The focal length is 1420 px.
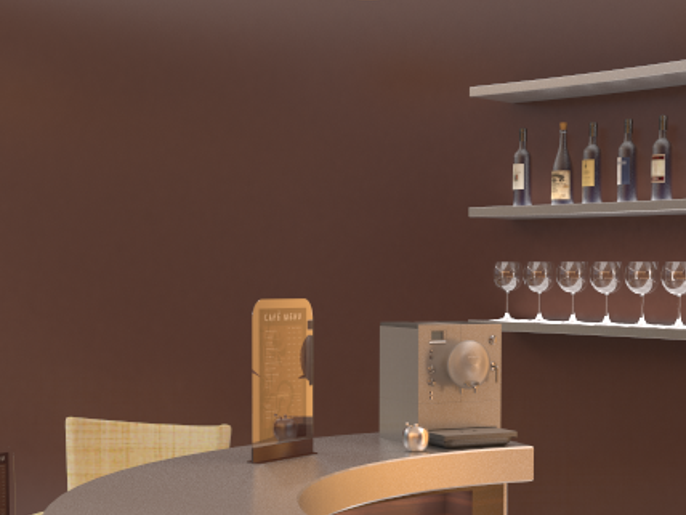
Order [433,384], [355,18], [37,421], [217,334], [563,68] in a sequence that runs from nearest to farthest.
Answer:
1. [433,384]
2. [563,68]
3. [355,18]
4. [217,334]
5. [37,421]

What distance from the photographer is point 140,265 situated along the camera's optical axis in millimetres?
6659

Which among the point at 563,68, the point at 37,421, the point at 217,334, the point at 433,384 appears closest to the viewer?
the point at 433,384

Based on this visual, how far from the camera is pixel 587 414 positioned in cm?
521

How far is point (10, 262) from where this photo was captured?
275 inches

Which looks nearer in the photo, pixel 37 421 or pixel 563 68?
pixel 563 68

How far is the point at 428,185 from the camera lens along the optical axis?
5787 millimetres

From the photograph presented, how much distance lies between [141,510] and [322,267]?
3.28 metres

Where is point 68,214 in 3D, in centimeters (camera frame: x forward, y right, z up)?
(685, -127, 19)

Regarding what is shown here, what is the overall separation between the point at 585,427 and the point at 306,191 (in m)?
1.70

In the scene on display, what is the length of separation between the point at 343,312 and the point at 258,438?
8.02 feet

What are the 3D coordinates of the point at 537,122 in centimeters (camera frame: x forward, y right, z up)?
(541, 74, 51)

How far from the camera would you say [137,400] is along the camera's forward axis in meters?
6.66

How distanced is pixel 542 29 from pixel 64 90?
2.51m

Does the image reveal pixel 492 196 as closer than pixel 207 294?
Yes

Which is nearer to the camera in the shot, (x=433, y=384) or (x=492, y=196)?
(x=433, y=384)

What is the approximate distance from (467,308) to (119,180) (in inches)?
76.0

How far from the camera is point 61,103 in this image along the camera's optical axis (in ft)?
22.5

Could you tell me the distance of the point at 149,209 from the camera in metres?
6.63

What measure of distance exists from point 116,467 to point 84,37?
86.2 inches

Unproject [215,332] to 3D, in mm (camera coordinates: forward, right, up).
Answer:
(6446, -566, -340)

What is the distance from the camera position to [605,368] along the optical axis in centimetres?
515

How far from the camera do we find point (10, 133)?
6993 mm
